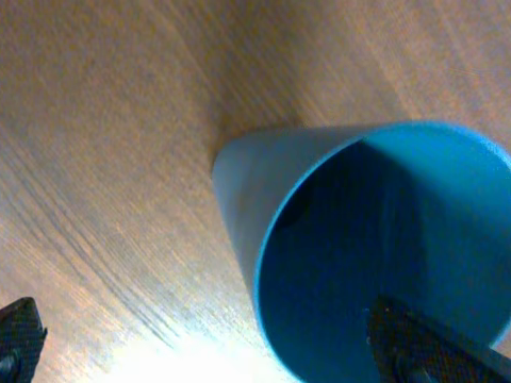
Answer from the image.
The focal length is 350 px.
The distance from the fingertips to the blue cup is 11.4 cm.
